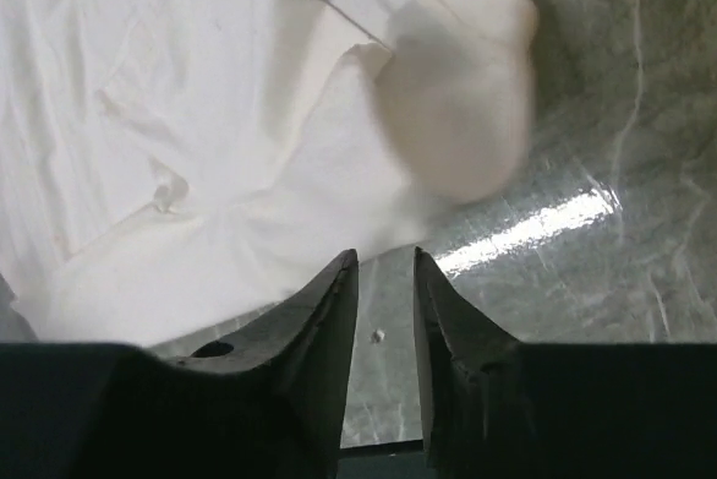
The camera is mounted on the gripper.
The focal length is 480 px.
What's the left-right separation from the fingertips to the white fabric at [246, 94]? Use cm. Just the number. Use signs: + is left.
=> +8
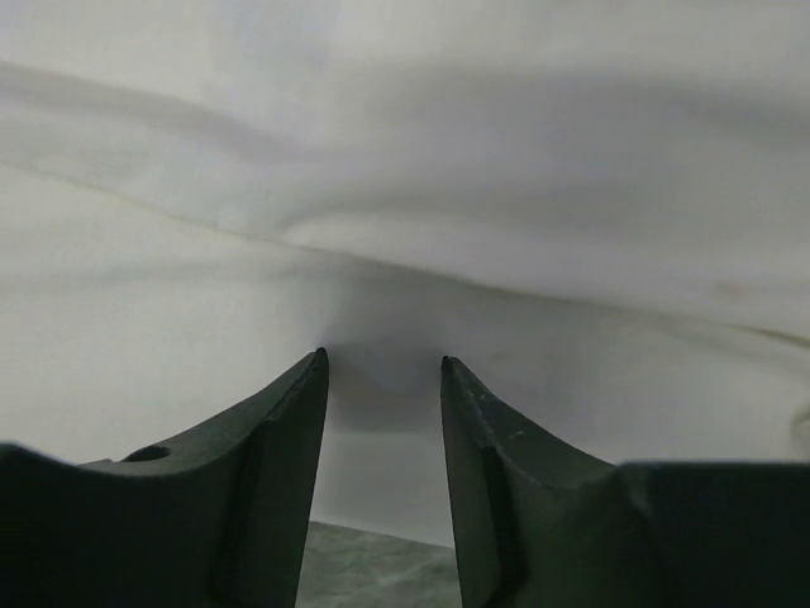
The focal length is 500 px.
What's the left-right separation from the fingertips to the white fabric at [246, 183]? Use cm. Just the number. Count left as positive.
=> +4
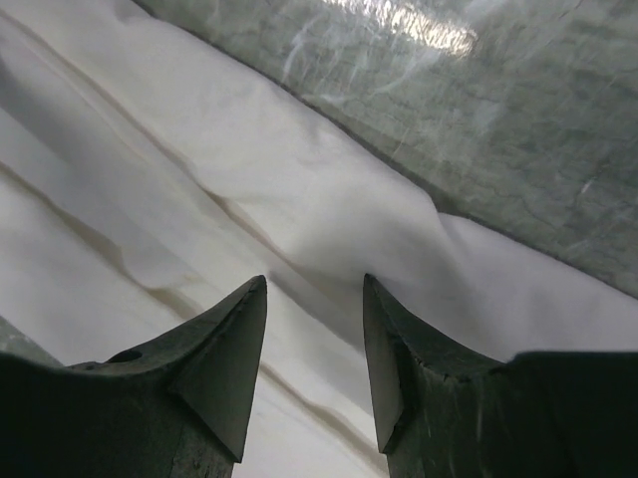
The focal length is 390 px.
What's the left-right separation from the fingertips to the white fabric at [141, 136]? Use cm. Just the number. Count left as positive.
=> +8
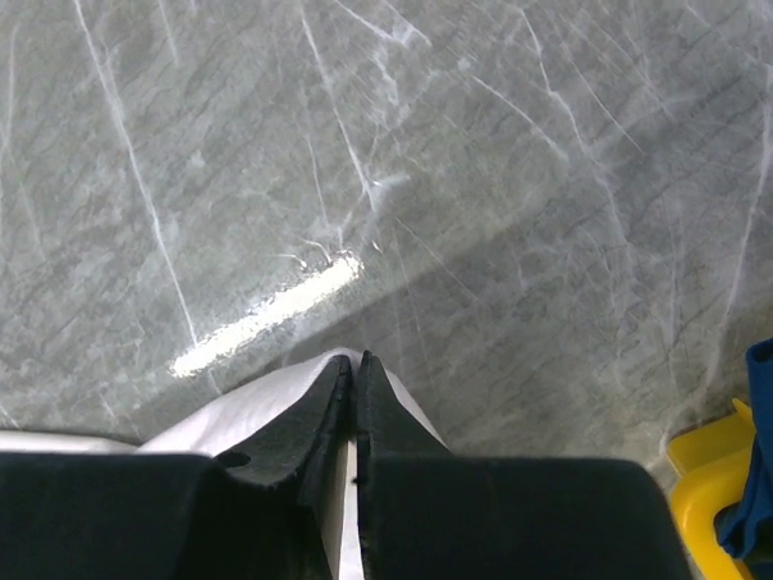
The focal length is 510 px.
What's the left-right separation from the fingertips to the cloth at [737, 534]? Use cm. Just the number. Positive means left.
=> -13
